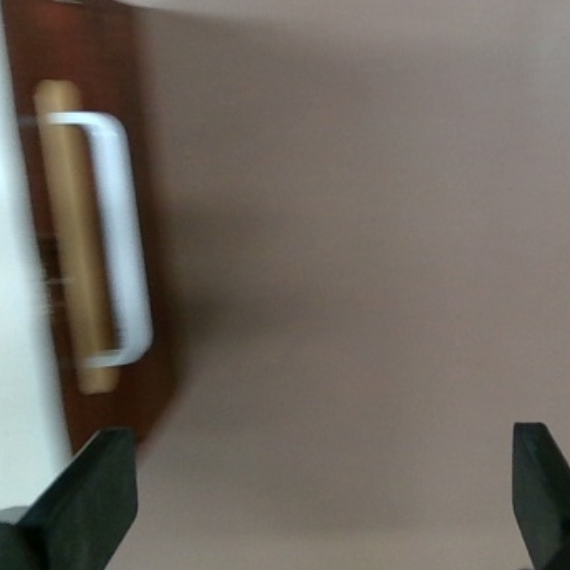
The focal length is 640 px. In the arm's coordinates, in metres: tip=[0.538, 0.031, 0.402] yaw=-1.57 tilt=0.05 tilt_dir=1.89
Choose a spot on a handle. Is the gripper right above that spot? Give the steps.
Handle: pixel (123, 224)
Where the gripper would land: (373, 176)
Gap right in the picture: about -0.180 m
Gap up in the picture: about -0.020 m
Picture right, in the arm's axes = (cos(yaw), sin(yaw)) = (cos(-1.57), sin(-1.57)) = (0.001, -1.000)
Picture up, in the arm's axes = (-sin(yaw), cos(yaw)) = (1.000, 0.001)
Move = gap right * picture right + gap up * picture up = -0.180 * (0.001, -1.000) + (-0.020) * (1.000, 0.001) = (-0.020, 0.180) m
Target = tip + move = (0.538, 0.031) + (-0.020, 0.180) = (0.518, 0.211) m
Distance to move = sqrt((-0.020)^2 + 0.180^2) = 0.181 m
Lined up (within 0.02 m)? 0.181 >= 0.02, so no
